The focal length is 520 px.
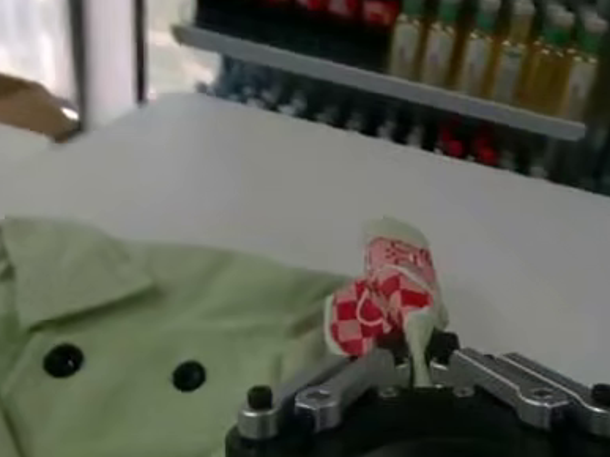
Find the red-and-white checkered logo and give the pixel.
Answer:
[383, 298]

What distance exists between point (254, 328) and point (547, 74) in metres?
0.929

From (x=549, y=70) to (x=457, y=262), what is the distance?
77.6 centimetres

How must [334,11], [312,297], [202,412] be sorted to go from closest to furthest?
1. [202,412]
2. [312,297]
3. [334,11]

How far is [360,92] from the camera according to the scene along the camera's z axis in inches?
52.02

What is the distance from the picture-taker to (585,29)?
0.944 m

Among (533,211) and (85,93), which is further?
(85,93)

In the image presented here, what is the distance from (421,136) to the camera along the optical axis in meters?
1.222

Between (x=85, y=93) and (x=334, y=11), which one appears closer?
(x=334, y=11)

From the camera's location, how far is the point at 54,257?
35.8 centimetres

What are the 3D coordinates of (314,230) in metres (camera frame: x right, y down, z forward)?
(0.009, 0.002, 0.421)

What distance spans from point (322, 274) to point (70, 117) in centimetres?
199.4

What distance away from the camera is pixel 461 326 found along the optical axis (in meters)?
0.344

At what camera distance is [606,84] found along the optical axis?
94.0 cm

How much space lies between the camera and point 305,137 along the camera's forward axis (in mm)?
559

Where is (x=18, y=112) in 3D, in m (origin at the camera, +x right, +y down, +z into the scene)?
(-0.937, -0.385, 1.862)

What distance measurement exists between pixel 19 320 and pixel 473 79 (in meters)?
0.949

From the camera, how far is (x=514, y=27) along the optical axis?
38.26 inches
